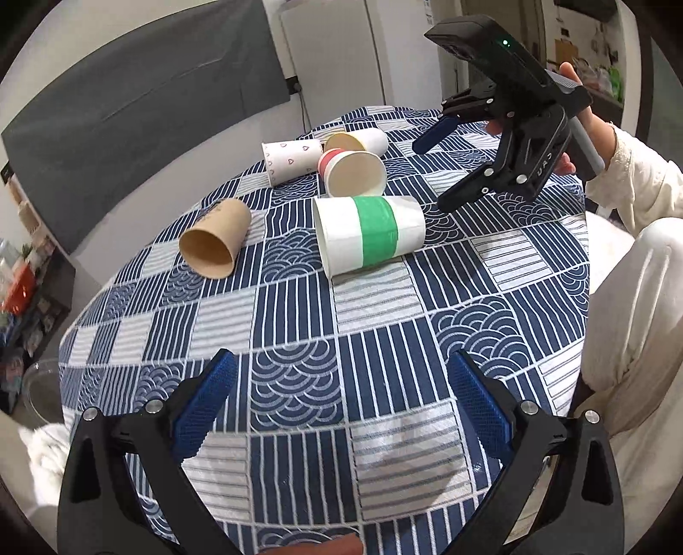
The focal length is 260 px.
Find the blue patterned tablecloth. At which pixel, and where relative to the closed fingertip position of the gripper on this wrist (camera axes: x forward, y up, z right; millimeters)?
[299, 325], offset (90, -5, -35)

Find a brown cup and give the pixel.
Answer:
(214, 246)

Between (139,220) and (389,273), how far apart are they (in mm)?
983

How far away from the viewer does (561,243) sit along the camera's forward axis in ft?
0.728

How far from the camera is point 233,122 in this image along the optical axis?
34.31 inches

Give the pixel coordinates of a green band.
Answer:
(370, 236)

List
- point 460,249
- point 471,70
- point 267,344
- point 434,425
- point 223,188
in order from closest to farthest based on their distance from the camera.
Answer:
point 434,425 → point 267,344 → point 460,249 → point 223,188 → point 471,70

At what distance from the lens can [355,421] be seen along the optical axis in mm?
160

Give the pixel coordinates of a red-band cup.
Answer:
(352, 173)

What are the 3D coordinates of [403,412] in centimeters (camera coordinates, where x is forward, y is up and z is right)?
(15.9, -9.1, 4.2)

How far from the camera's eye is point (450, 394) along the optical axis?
0.158 metres

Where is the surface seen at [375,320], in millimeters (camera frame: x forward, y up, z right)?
(211, -35, 28)

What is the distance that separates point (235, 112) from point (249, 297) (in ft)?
3.218

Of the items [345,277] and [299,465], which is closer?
[299,465]

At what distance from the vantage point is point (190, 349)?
221mm

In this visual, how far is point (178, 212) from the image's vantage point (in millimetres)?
880

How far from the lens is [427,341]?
0.189 metres

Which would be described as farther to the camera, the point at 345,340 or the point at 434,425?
the point at 345,340

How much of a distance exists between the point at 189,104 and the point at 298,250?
0.898 meters

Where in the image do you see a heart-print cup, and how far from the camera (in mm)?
[293,161], 363 mm

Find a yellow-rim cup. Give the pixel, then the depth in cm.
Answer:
(363, 141), 32.5 cm

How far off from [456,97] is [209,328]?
33.9 centimetres

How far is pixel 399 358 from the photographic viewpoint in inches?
7.30
